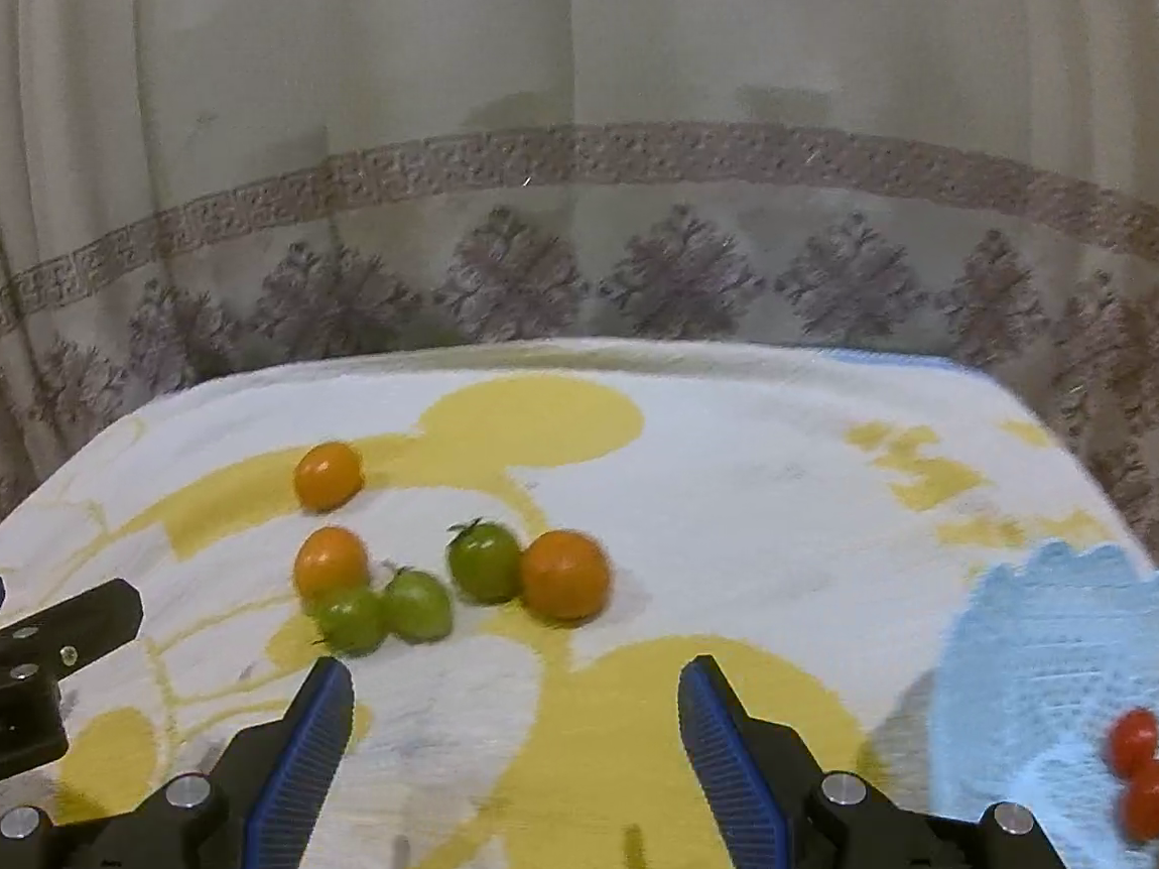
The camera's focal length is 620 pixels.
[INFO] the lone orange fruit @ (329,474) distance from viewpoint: 34 cm
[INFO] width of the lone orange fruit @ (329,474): 4 cm
